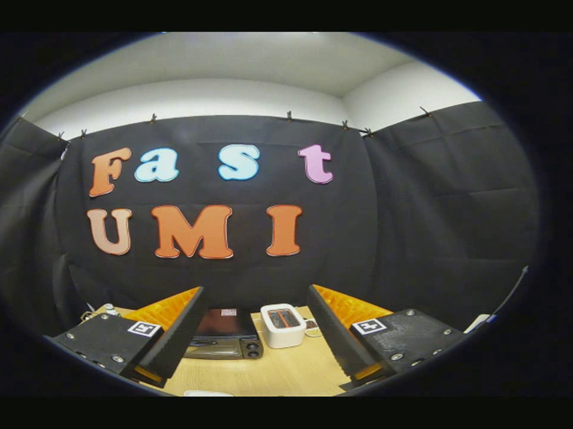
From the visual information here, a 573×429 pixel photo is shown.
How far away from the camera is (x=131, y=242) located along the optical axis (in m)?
0.717

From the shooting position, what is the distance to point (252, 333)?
496 millimetres

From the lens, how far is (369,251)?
3.781 ft

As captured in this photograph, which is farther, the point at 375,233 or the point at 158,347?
the point at 375,233

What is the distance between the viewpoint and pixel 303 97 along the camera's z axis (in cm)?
152.9

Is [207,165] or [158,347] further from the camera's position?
[207,165]

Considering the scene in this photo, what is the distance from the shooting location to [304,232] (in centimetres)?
99.5

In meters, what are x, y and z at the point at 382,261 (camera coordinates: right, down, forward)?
(0.645, 0.342, 1.135)

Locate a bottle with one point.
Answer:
(110, 309)

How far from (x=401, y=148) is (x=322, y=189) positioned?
0.664m

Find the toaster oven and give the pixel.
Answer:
(224, 339)

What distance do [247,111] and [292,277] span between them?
140.5 cm

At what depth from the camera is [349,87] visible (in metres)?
1.523

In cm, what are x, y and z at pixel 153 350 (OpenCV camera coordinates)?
(-5.6, 7.1, 5.0)

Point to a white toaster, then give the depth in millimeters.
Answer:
(282, 325), 600 millimeters

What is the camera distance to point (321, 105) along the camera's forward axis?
5.201 ft

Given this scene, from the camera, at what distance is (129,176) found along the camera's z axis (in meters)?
0.732

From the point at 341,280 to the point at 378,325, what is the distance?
1.094 metres

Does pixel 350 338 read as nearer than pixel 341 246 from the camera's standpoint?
Yes

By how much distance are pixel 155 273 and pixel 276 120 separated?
3.782 feet
